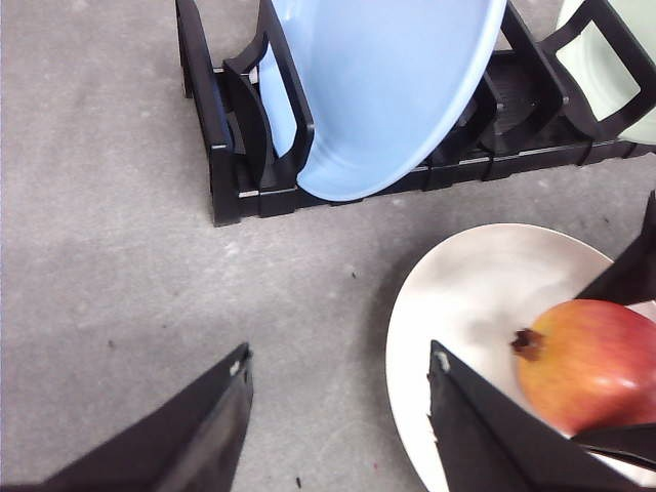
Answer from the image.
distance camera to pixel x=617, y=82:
0.381 meters.
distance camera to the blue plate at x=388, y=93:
0.260 meters.
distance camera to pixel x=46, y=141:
0.302 meters.
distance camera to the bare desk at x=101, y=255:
0.277 meters.
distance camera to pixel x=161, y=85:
0.341 meters.
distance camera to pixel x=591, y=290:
0.255 meters.
